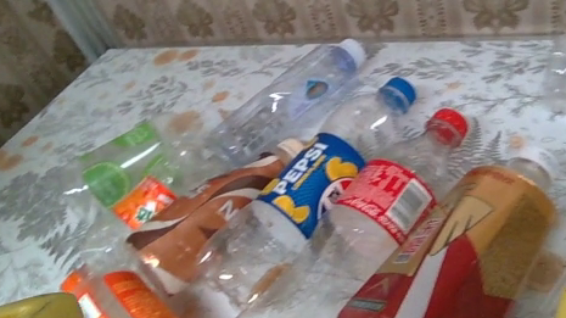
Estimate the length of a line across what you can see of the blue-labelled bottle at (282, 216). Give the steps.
Actual size ≈ 23.2 cm
Edge pixels: (214, 288), (410, 84)
Size in pixels = sqrt((410 - 214)^2 + (288 - 84)^2) = 283 px
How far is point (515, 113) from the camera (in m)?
0.41
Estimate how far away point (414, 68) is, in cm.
50.0
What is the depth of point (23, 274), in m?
0.44
